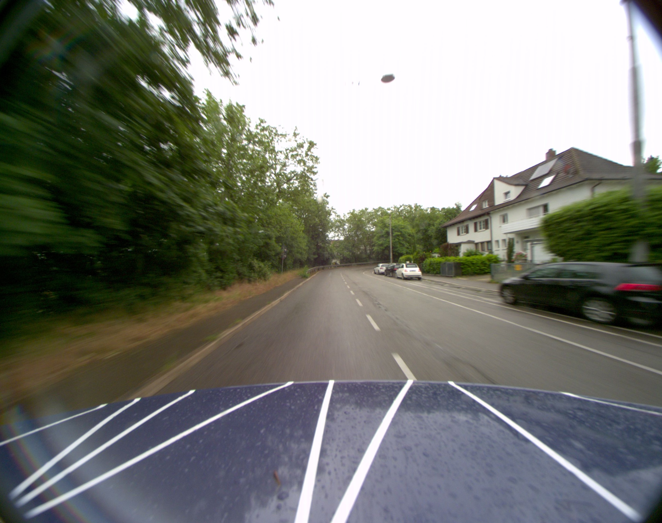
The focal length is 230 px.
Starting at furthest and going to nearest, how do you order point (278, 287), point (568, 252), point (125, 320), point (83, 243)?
1. point (278, 287)
2. point (568, 252)
3. point (125, 320)
4. point (83, 243)

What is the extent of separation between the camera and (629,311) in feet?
15.7

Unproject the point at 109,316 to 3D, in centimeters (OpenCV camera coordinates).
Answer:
(-519, 121, 543)

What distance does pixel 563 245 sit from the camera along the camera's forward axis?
31.0ft

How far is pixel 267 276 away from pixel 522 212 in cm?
2552

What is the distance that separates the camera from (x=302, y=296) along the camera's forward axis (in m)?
11.9

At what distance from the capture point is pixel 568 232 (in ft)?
30.3

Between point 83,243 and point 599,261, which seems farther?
point 599,261

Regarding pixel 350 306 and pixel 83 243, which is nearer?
pixel 83 243

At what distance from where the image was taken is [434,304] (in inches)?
351

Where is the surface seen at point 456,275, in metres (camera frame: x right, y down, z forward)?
(10.44, 0.92, 19.56)

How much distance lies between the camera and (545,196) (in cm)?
2071

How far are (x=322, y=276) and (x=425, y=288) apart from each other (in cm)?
1462

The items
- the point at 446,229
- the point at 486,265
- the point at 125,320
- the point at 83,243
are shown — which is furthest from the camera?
the point at 446,229

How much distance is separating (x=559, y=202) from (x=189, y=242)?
89.8ft

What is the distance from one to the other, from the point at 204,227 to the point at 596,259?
42.4 ft

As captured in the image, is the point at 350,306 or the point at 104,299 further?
the point at 350,306

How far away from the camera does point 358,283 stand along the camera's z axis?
720 inches

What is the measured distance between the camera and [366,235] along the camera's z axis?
211ft

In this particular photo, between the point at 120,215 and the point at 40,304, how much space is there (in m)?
2.28

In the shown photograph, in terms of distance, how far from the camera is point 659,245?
700cm

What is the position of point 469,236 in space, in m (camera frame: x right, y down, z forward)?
(18.70, -3.82, 31.75)

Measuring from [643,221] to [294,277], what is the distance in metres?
21.7
